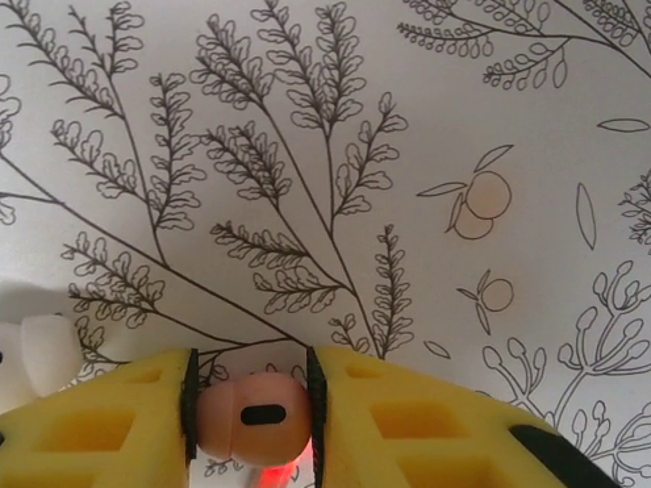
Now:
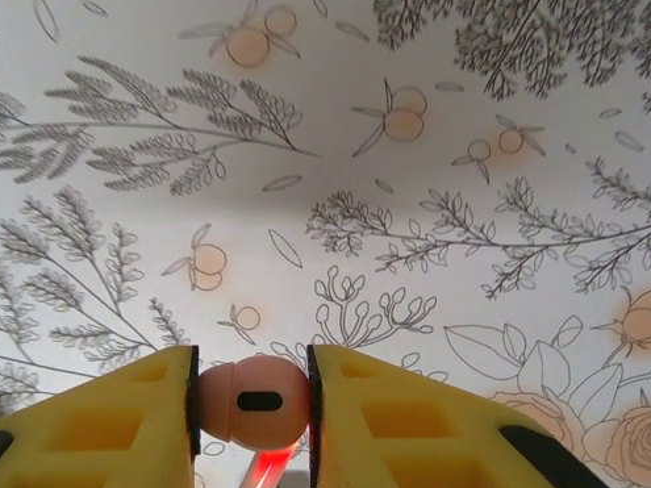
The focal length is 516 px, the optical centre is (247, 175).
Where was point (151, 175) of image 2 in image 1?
[469, 41]
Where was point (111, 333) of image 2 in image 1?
[306, 257]
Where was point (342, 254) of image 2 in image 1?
[646, 249]
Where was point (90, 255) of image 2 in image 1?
[327, 127]
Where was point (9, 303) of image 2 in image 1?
[168, 157]
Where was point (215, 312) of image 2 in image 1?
[461, 273]
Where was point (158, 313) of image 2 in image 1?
[386, 250]
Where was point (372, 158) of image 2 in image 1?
out of view
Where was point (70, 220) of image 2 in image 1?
[323, 60]
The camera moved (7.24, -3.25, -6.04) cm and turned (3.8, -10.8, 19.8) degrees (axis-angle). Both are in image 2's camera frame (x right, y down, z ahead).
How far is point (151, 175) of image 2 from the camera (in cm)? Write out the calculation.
Match in image 1: (469, 41)
Lens distortion: small
With the camera's turn undone = (469, 41) rotated by (-3.8, 10.8, -19.8) degrees = (528, -24)
Shift in x = 528 - 151 = 377 px
Pixels from centre = 528 - 247 = 281 px
Depth = (focal length * move right - pixels from centre * move ahead) / shift = (516 * 7.24 - 281 * (-6.04)) / 377 = (3735.84 - (-1697.24)) / 377 = 5433.08 / 377 = 14.4 cm
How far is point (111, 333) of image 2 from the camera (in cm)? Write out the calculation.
Match in image 1: (306, 257)
Lens distortion: small
With the camera's turn undone = (306, 257) rotated by (-3.8, 10.8, -19.8) degrees = (440, 253)
Shift in x = 440 - 111 = 329 px
Pixels from centre = 440 - 247 = 193 px
Depth = (focal length * move right - pixels from centre * move ahead) / shift = (516 * 7.24 - 193 * (-6.04)) / 329 = (3735.84 - (-1165.72)) / 329 = 4901.56 / 329 = 14.9 cm
